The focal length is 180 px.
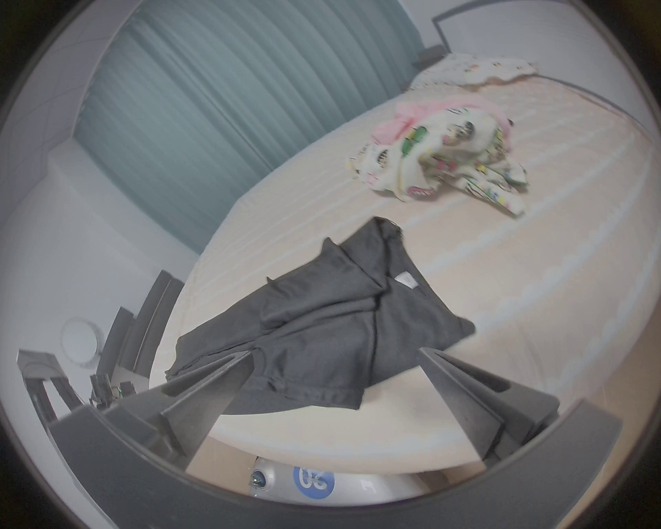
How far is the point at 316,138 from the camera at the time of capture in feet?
4.32

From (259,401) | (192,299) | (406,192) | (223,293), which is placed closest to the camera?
(259,401)

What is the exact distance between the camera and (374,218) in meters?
0.23

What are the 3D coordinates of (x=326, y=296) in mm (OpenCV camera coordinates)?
(-4, 33, 191)

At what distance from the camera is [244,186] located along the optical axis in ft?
5.20

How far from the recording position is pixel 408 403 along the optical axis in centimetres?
11.5

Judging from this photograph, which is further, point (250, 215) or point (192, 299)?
point (250, 215)

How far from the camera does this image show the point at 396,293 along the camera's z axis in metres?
0.17

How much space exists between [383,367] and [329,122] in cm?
166.3

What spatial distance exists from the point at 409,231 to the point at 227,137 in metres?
1.77

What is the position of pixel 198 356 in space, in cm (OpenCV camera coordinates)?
(-27.2, 18.8, 29.2)

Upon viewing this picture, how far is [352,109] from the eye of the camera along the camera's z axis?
3.775 ft

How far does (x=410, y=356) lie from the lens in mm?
127

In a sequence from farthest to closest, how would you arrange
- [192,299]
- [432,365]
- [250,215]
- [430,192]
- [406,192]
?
[250,215] > [192,299] > [406,192] > [430,192] > [432,365]

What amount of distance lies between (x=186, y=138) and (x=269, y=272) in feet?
6.05

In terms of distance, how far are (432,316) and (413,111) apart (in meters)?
0.31

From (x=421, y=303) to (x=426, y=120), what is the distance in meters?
0.22

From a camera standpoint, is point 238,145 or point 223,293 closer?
point 223,293

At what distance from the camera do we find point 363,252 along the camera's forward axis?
0.700 feet

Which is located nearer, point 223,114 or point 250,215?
point 250,215

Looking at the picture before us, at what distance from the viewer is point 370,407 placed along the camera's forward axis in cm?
12.7

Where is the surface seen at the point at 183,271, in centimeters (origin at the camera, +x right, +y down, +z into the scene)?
(-186.5, 7.9, 187.5)

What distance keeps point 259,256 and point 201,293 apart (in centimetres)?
31.8
